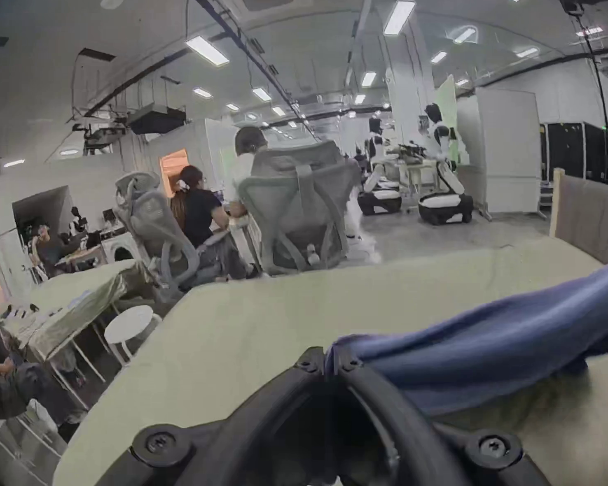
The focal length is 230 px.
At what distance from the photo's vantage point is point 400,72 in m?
4.34

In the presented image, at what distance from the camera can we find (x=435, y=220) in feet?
8.51

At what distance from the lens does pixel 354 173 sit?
97.9 centimetres

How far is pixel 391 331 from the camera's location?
1.909 feet

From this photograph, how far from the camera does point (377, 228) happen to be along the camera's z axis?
2937mm

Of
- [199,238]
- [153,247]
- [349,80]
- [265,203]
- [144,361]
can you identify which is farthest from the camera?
[349,80]

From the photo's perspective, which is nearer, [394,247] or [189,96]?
[394,247]

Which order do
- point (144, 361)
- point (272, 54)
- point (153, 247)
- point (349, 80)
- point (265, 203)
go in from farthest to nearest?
point (349, 80)
point (272, 54)
point (153, 247)
point (265, 203)
point (144, 361)

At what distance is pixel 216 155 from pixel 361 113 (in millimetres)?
4367

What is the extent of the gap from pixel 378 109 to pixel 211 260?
673.0cm

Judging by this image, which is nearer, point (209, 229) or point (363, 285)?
point (363, 285)

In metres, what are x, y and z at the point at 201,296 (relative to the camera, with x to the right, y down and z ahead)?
(-0.470, 0.241, 0.995)

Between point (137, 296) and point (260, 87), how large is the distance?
6.80m

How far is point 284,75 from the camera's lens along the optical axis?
19.845 ft

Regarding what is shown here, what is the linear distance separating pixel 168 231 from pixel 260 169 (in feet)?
2.30

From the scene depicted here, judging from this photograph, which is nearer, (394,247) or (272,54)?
(394,247)

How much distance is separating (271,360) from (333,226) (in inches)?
28.51

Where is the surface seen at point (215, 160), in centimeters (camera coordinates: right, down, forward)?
(-243.5, -225.4, 592.2)

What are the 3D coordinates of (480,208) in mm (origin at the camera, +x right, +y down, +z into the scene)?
(2429, -508, 2621)

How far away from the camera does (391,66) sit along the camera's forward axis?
4.35 meters

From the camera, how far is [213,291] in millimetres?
1027

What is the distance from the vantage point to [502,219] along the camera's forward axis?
2349 mm

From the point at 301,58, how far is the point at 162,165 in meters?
5.12
